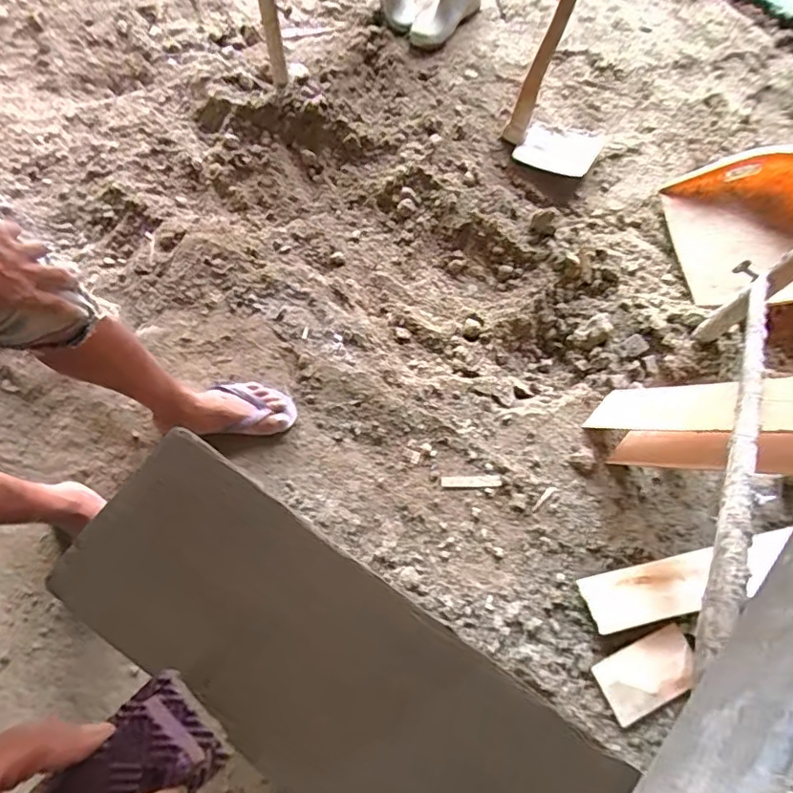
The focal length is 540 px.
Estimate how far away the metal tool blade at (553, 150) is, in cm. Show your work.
Endpoints: (515, 147), (594, 161)
Physical size: about 21.7 cm
Size in pixels = sqrt((594 - 515)^2 + (161 - 147)^2) = 80 px
Depth = focal length * physical size / size in pixels = 540 * 21.7 / 80 = 146.5 cm
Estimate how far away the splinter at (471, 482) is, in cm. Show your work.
Endpoints: (440, 483), (501, 481)
Physical size: about 12.5 cm
Size in pixels = sqrt((501 - 440)^2 + (483 - 481)^2) = 61 px
Depth = focal length * physical size / size in pixels = 540 * 12.5 / 61 = 110.7 cm
